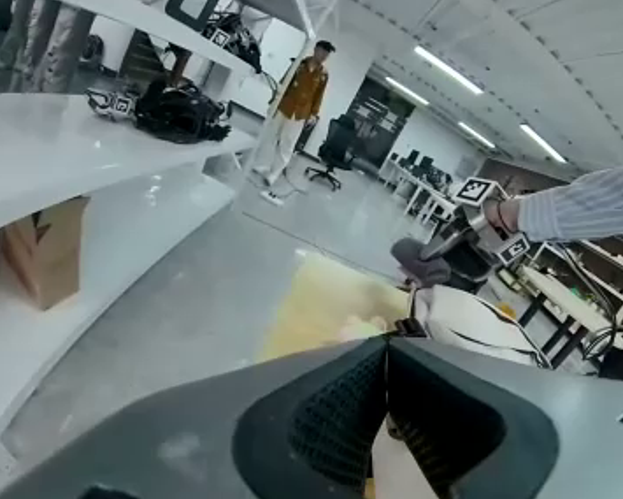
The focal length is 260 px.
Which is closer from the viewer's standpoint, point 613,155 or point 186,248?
point 186,248

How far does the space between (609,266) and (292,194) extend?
15.297 feet

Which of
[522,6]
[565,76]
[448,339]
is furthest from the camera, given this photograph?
[565,76]

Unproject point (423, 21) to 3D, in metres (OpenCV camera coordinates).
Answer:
(1.413, -3.195, 2.674)

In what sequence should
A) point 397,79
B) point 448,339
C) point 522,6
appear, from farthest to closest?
point 397,79, point 522,6, point 448,339

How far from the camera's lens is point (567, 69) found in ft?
5.33

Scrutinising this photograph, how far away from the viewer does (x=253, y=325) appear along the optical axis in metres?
1.32

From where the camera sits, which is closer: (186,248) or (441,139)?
(186,248)

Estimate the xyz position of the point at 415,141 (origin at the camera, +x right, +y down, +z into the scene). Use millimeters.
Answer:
(2042, -2192, 4788)

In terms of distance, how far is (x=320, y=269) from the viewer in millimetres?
514

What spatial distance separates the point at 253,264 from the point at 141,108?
1064 millimetres

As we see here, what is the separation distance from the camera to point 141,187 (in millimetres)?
1502

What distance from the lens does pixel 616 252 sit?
2.29 m

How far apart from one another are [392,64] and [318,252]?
14.890 feet

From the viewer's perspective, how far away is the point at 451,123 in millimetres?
4426

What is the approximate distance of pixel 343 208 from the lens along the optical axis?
355.2 cm

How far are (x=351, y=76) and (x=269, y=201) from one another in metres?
3.75

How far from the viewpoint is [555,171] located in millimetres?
3396

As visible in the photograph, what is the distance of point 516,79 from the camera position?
255.8 centimetres

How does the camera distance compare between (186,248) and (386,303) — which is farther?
(186,248)

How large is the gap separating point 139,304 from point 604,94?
4.37m

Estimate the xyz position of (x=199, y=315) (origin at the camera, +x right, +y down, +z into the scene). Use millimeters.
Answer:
(-514, 301, 1225)

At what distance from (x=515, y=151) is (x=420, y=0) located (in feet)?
11.48
